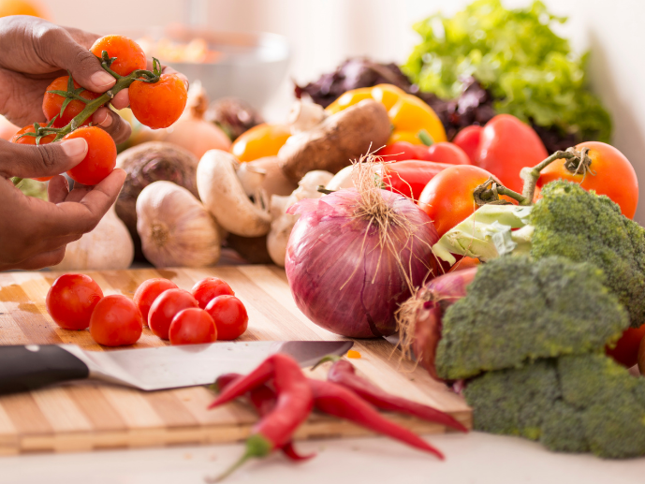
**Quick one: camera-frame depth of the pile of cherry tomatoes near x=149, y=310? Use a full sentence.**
The pile of cherry tomatoes near x=149, y=310 sits 97.5 cm from the camera.

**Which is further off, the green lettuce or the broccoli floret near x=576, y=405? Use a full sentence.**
Comparing how far the green lettuce and the broccoli floret near x=576, y=405 are from the camera, the farther is the green lettuce.

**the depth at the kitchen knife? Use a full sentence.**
The camera is separated from the kitchen knife by 85.2 cm.

